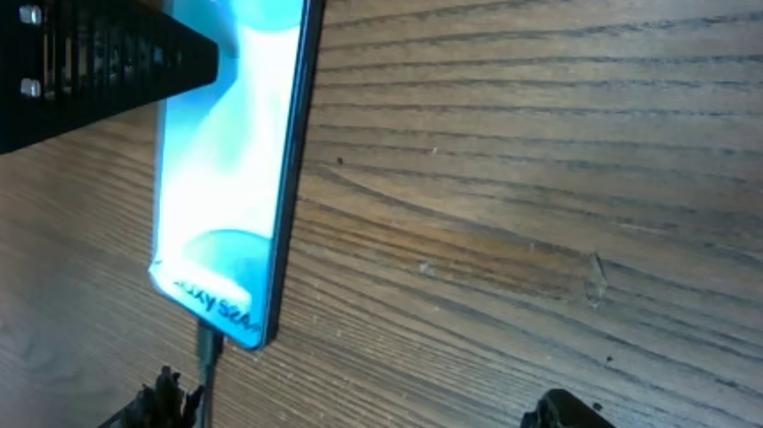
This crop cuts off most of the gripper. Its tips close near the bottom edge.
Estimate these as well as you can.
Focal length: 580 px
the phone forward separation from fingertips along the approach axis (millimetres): 155
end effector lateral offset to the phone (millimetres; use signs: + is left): 59
